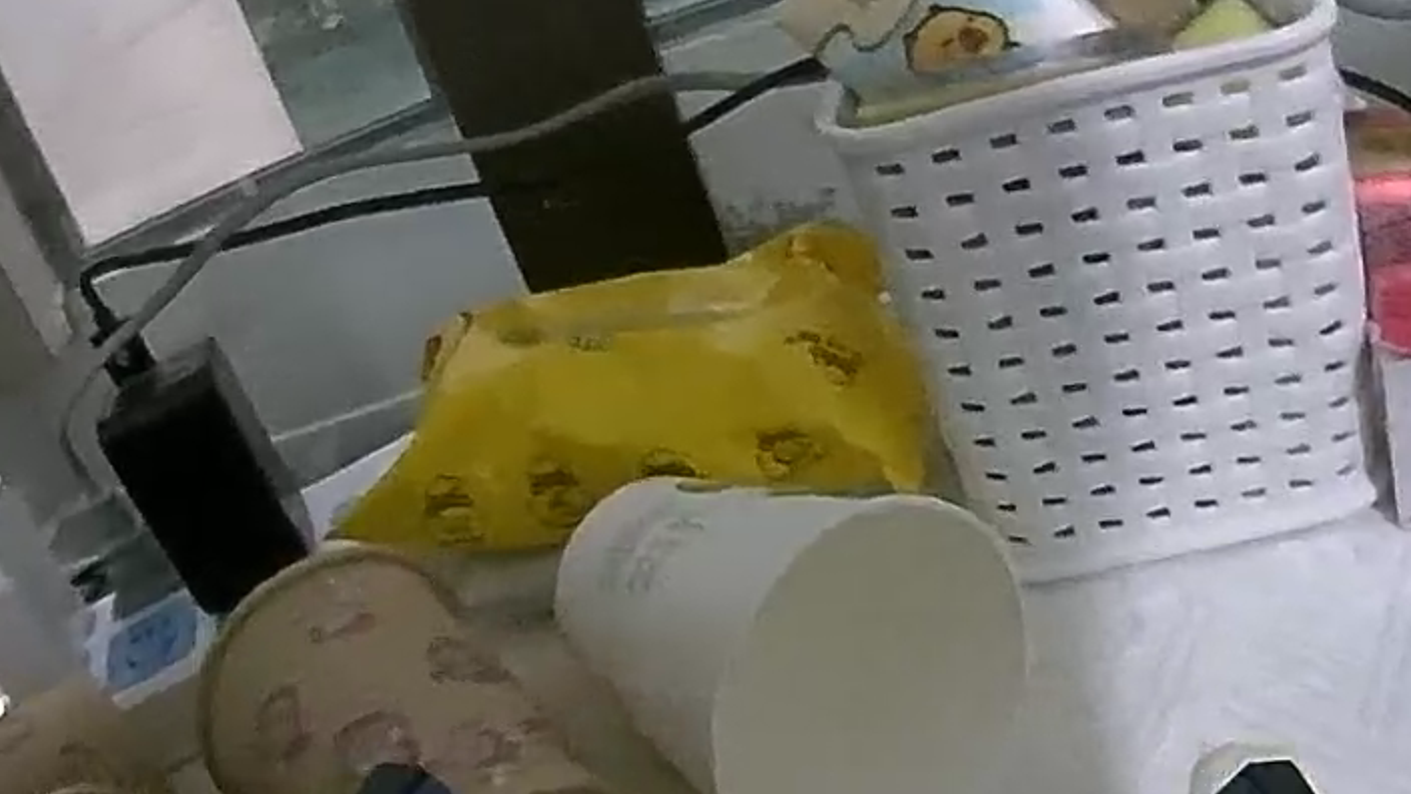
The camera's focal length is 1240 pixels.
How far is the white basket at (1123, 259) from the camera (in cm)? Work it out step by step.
Physical size: about 8.8 cm
Opposite edges: (923, 356), (1355, 232)
Apparent size = sqrt((1355 - 923)^2 + (356 - 232)^2) = 449 px
Depth = focal length * physical size / apparent size = 1240 * 8.8 / 449 = 24.3 cm
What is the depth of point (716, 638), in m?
0.199
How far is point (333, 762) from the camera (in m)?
0.208
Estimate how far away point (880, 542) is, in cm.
20.9
